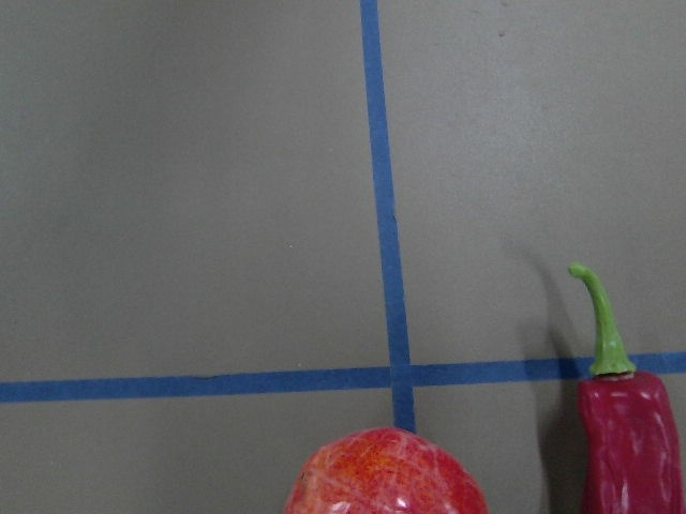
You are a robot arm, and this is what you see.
The range from the camera to point x=561, y=58 is 26.8 cm.
From the look of it, point x=210, y=394 is 23.2 cm from the camera.
In the real scene, point x=163, y=95 and point x=344, y=190 are separated by 11.5 cm, point to point.
From the look of it, point x=630, y=59 is 26.6 cm from the camera.
A string stretched from point x=194, y=457 to point x=630, y=59 would measure 30.1 cm.
In this image, the depth of point x=344, y=190 is roughly 25.4 cm.
